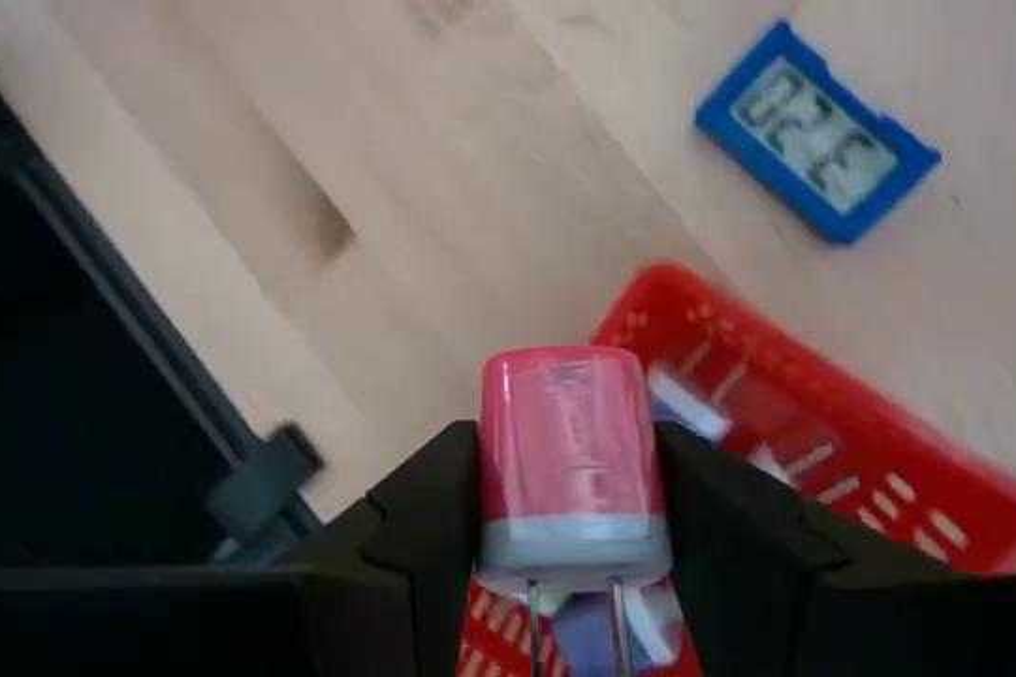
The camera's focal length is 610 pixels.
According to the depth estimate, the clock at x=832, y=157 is 7.1 inches from the camera.
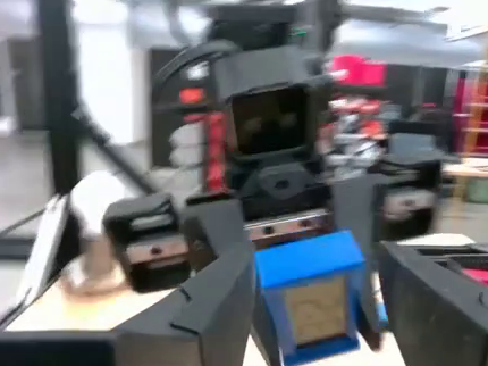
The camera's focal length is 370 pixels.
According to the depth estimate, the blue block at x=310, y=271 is 4.1 inches from the camera.
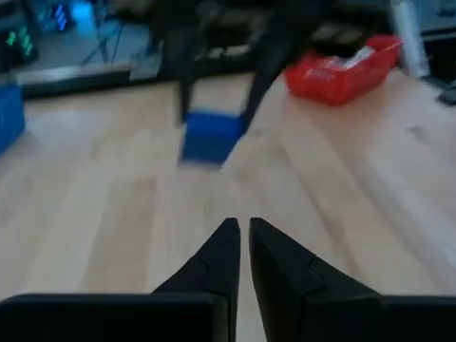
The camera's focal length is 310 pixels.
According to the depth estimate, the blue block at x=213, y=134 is 7.4 inches from the camera.
